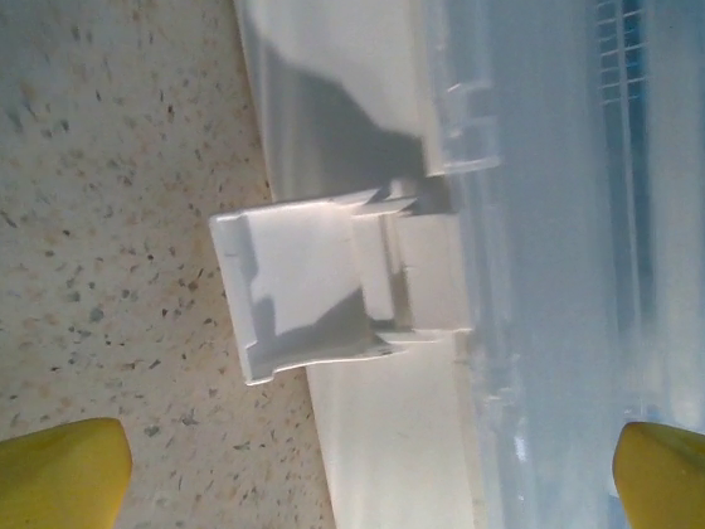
- Compute the depth of the spot at pixel (228, 416) in camera coordinates. Tell me briefly.
- Estimated at 152 mm.
- What is the distance between the spot at pixel (261, 63) and the spot at pixel (408, 234), measured point to point? Tell me briefly.
- Estimated: 79 mm.
- How far would I have to move to get from the spot at pixel (97, 86) to the spot at pixel (100, 304) in a straight line? Tell me briefly.
- Somewhere around 54 mm.
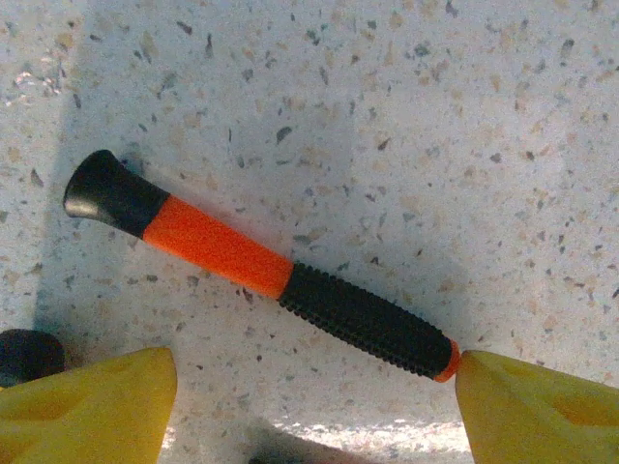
- Compute the depth of the spot at pixel (177, 319) in camera coordinates. Tell me briefly.
- Estimated at 95 mm.
- What is the distance between the spot at pixel (49, 373) and the spot at pixel (177, 319), measured point to point? Tell me briefly.
- Estimated: 30 mm.
- How far would I have to move to get from the spot at pixel (35, 38) to the spot at pixel (77, 178) in a straight line? Tell me briefly.
- Somewhere around 33 mm.
